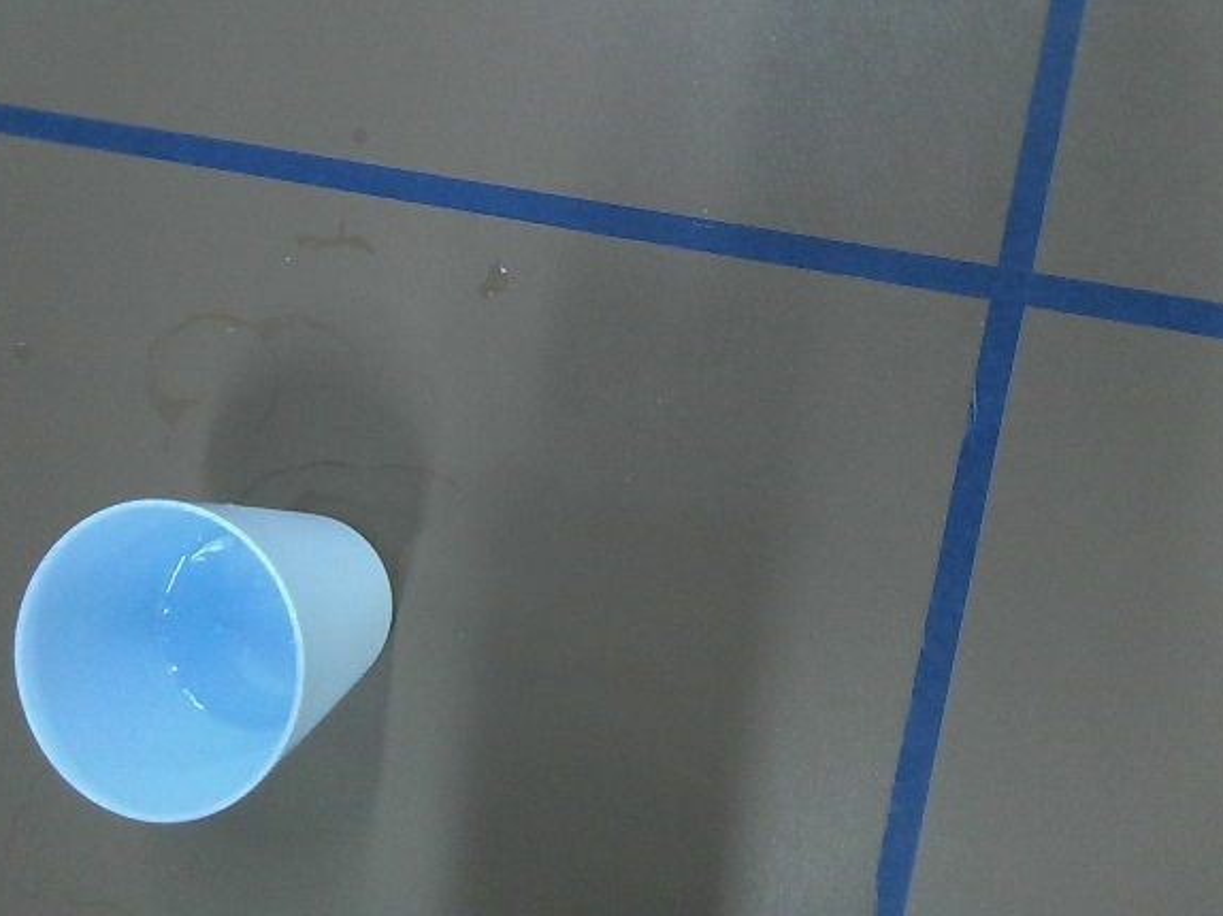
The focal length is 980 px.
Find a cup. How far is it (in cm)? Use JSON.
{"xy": [192, 633], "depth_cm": 29.8}
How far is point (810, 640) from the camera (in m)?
0.294
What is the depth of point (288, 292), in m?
0.320
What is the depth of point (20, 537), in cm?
33.3
